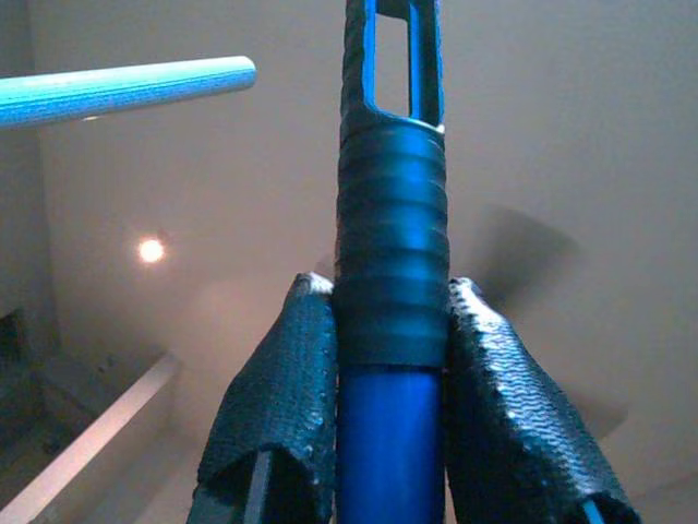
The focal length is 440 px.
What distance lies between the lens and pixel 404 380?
0.250 ft

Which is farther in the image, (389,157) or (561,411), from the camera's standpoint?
(389,157)

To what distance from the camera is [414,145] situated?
0.09 metres

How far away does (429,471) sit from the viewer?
74mm

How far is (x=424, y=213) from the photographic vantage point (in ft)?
0.28

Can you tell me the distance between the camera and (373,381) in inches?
3.00

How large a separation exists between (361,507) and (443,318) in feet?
0.11

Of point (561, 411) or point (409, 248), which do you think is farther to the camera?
point (409, 248)

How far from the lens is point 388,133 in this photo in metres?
0.09

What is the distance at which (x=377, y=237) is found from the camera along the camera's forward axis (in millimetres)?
83

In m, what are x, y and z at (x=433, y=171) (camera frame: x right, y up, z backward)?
(0.018, 0.017, -0.088)

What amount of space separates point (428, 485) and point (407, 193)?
52 mm

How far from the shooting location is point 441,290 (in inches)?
3.23

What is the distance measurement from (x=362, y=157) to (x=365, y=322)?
0.03 metres

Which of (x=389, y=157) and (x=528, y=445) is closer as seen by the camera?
(x=528, y=445)

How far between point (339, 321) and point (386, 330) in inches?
0.40

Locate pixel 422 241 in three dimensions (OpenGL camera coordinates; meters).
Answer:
(0.014, 0.003, -0.083)

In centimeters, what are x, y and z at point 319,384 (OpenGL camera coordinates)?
(-0.4, -1.9, -6.4)

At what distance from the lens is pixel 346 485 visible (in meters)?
0.07
